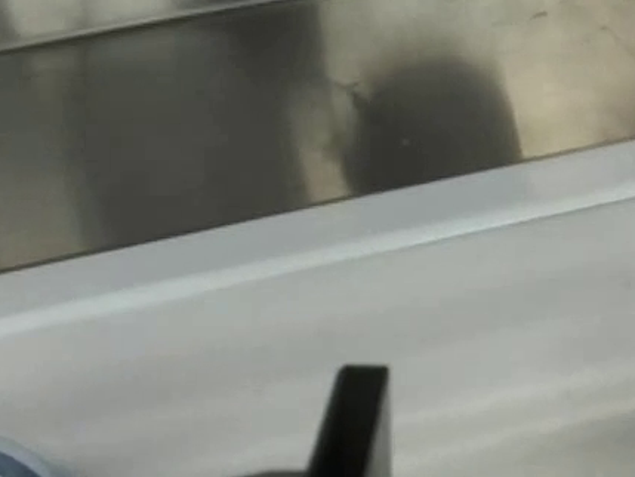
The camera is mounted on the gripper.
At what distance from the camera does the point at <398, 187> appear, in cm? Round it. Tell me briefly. The estimated depth of the point at <398, 187> from the camera is 24 centimetres.
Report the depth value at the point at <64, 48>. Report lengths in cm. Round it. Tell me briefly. The point at <64, 48> sits 36 centimetres from the camera.
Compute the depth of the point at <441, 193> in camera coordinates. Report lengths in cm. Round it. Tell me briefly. The point at <441, 193> lies at roughly 23 centimetres from the camera.
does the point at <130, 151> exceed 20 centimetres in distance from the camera Yep
